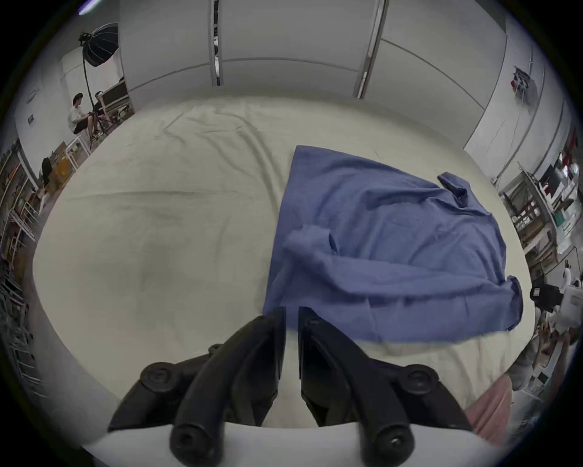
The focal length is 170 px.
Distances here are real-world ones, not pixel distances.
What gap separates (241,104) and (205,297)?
1.809ft

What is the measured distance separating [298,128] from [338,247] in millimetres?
304

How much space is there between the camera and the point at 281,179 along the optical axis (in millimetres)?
256

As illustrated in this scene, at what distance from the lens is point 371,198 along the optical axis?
9.77 inches

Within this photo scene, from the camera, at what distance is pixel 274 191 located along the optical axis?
0.241 meters

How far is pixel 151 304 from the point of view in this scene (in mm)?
151

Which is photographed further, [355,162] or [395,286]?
[355,162]

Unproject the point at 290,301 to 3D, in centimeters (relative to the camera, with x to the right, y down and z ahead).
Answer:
(-0.2, 7.0, 17.2)

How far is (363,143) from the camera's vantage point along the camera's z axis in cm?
34.8

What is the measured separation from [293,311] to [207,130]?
412mm

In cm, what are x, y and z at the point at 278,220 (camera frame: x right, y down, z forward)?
(-1.6, -1.8, 21.8)

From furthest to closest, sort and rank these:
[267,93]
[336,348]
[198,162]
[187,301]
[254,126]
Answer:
[267,93], [254,126], [198,162], [187,301], [336,348]

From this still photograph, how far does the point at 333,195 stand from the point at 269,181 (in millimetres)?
98

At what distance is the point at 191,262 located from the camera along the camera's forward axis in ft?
0.600

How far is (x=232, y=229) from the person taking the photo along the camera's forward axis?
20.9 centimetres

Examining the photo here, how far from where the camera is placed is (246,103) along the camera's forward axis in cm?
43.6

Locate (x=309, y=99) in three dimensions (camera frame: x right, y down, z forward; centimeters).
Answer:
(6.5, -49.2, 50.2)

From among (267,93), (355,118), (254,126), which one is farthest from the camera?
(267,93)

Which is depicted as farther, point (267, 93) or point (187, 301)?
point (267, 93)

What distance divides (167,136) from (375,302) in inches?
21.67

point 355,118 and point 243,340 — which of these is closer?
point 243,340

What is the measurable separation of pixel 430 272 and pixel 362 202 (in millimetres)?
150

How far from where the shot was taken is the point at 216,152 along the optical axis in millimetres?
283
